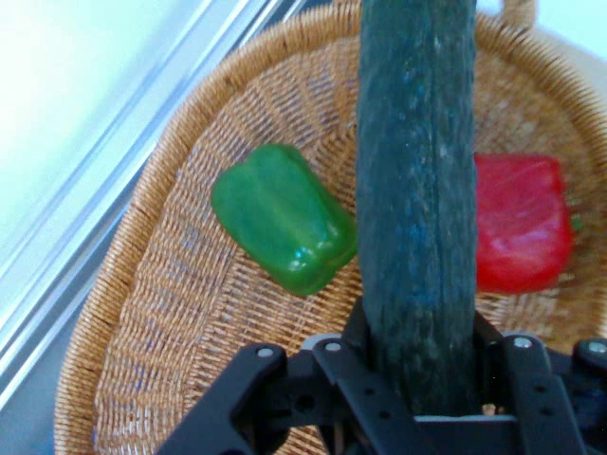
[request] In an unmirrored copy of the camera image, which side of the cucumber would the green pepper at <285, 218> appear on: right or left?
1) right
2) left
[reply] 2)
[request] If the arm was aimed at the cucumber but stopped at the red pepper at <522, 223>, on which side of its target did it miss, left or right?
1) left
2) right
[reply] 2)
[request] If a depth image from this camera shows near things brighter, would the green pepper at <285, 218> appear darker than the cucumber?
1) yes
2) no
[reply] 1)
